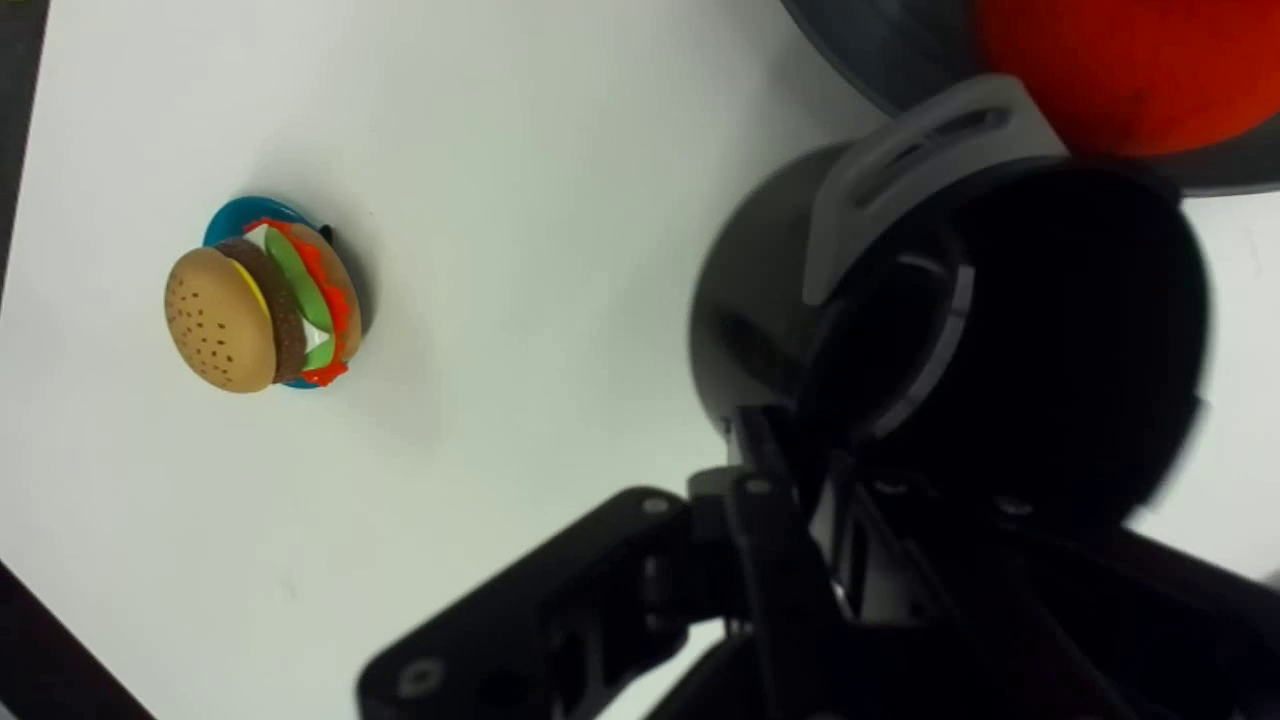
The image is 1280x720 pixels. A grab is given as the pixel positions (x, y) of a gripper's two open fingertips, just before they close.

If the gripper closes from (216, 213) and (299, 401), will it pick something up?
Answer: Yes

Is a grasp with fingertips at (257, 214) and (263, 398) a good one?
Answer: Yes

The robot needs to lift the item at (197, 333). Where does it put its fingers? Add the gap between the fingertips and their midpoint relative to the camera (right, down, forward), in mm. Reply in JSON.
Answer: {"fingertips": [[225, 211], [309, 397]], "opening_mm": 87, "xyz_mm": [-164, -24, 323]}

